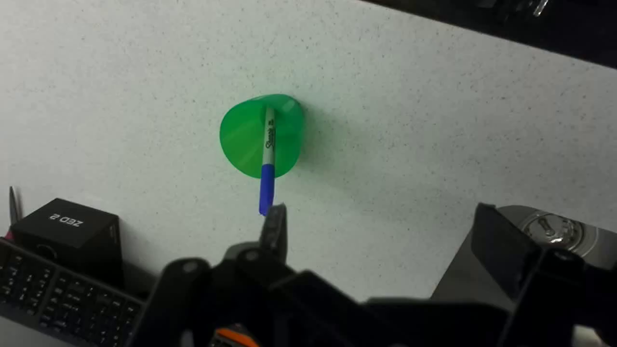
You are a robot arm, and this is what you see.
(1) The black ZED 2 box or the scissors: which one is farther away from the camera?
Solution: The scissors.
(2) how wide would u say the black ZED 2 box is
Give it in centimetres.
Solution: Approximately 8.8 cm.
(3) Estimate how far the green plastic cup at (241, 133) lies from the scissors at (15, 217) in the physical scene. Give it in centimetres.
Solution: Approximately 47.5 cm.
